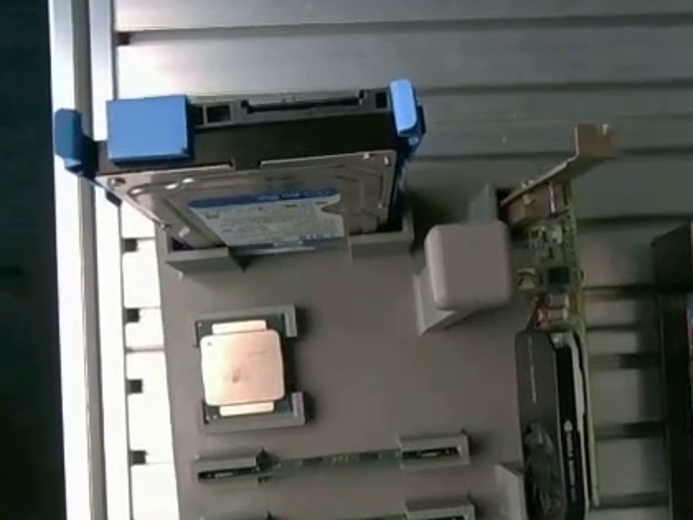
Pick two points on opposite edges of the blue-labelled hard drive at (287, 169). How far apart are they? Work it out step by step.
Physical span ≈ 10.7 cm
Opposite edges: (95, 182), (407, 162)
Span in pixels = √((407 - 95)² + (182 - 162)²) = 313 px
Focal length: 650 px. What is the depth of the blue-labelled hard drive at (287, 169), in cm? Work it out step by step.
Distance from the camera = focal length · physical span / span in pixels = 650 · 10.7 / 313 = 22.2 cm
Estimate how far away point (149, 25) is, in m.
0.375
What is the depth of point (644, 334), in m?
0.374
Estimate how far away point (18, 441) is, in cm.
120.4
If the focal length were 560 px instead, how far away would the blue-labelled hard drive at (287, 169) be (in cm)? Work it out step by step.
Distance from the camera = focal length · physical span / span in pixels = 560 · 10.7 / 313 = 19.1 cm
